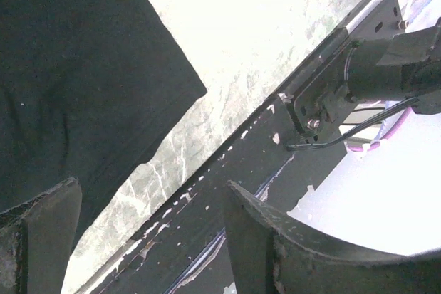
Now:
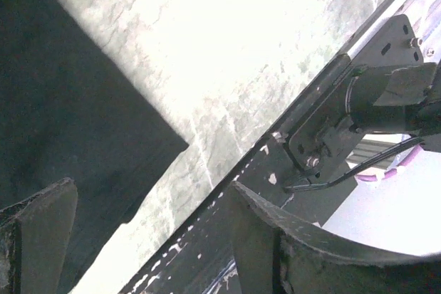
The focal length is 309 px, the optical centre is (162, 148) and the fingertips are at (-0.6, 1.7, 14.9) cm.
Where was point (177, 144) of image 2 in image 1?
[196, 89]
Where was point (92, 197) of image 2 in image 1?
[112, 132]
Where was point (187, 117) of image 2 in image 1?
[205, 67]
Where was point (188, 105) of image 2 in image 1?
[208, 54]
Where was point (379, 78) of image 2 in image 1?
[376, 48]
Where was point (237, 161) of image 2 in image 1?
[246, 117]
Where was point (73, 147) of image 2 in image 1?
[98, 78]
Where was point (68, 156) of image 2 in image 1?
[93, 88]
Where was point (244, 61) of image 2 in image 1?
[259, 20]
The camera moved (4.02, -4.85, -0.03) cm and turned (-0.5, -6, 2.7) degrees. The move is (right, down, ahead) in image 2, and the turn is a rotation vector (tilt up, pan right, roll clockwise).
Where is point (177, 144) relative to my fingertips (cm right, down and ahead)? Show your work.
Same point in image 1: (196, 89)
Lens distortion: small
With the camera's turn undone = (196, 89) rotated by (0.5, 6, -2.7) degrees = (226, 83)
Parallax in y = 83 - 144 = -61 px
Pixels from centre = 83 - 148 = -65 px
Depth = (focal length · move down - pixels from centre · move ahead) / parallax = (309 · (-4.85) - (-65) · (-0.03)) / (-61) = (-1498.65 - 1.95) / (-61) = -1500.6 / (-61) = 24.6 cm
Right of the camera = (x - centre x) · depth / focal length = (177 - 162) · 24.6 / 309 = 1.2 cm
Down from the camera = (y - centre y) · depth / focal length = (144 - 148) · 24.6 / 309 = -0.3 cm
Offset = (right, down, depth) - fingertips = (1.2, -0.3, 24.6) - (-0.6, 1.7, 14.9) = (1.8, -2.0, 9.7) cm
Would the fingertips close on that exact spot? no
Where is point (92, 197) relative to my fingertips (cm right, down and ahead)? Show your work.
Same point in image 1: (112, 132)
Lens distortion: small
With the camera's turn undone = (112, 132) rotated by (0.5, 6, -2.7) degrees = (144, 131)
Parallax in y = 131 - 197 = -66 px
Pixels from centre = 131 - 148 = -17 px
Depth = (focal length · move down - pixels from centre · move ahead) / parallax = (309 · (-4.85) - (-17) · (-0.03)) / (-66) = (-1498.65 - 0.51) / (-66) = -1499.16 / (-66) = 22.7 cm
Right of the camera = (x - centre x) · depth / focal length = (92 - 162) · 22.7 / 309 = -5.1 cm
Down from the camera = (y - centre y) · depth / focal length = (197 - 148) · 22.7 / 309 = 3.6 cm
Offset = (right, down, depth) - fingertips = (-5.1, 3.6, 22.7) - (-0.6, 1.7, 14.9) = (-4.5, 1.9, 7.8) cm
Would the fingertips close on that exact spot? no
